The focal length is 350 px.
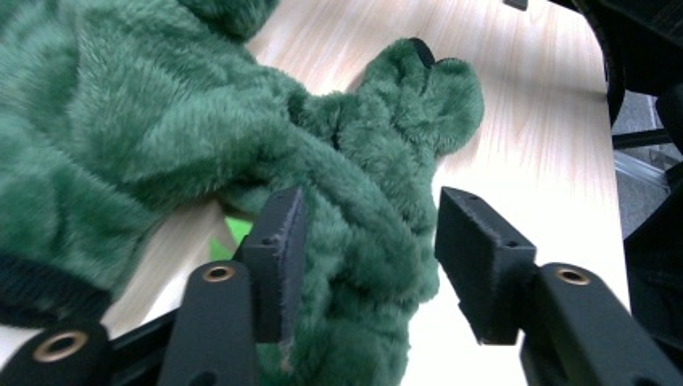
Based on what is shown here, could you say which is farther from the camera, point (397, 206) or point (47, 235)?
point (397, 206)

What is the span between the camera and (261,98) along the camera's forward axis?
13.0cm

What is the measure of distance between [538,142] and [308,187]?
166mm

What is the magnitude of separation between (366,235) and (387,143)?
0.042 meters

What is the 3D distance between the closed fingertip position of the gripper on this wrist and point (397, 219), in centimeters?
2.0

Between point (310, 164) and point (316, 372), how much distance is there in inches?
2.78

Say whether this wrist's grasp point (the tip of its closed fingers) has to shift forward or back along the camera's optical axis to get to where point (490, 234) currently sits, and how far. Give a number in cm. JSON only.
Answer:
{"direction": "back", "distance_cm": 3.9}

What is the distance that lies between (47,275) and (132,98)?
0.059m

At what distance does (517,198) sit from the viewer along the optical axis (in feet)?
0.632

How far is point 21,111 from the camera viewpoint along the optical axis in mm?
110

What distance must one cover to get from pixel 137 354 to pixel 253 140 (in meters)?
0.077

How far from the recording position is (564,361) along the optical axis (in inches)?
2.12

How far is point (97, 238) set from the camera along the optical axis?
110mm

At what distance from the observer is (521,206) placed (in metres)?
0.190

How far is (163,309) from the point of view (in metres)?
0.130

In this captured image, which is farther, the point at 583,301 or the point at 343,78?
the point at 343,78

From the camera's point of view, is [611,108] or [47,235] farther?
[611,108]

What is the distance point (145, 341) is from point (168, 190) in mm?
65

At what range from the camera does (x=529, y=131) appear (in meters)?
0.225

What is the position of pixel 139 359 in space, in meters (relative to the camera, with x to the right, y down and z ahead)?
(-0.035, 0.029, 0.061)

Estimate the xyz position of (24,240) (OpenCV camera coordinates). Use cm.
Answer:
(-8.8, 1.3, 9.6)

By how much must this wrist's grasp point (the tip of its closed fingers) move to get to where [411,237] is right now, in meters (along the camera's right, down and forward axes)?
(0.016, 0.009, 0.015)

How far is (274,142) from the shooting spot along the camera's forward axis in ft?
0.414

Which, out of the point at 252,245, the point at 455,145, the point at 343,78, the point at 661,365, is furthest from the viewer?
the point at 343,78

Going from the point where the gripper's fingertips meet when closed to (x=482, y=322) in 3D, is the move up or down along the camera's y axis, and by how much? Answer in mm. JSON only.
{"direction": "down", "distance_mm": 21}

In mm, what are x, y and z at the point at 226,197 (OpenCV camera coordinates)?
(-45, 1, 136)

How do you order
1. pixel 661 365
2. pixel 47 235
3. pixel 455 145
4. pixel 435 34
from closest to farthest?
pixel 661 365, pixel 47 235, pixel 455 145, pixel 435 34
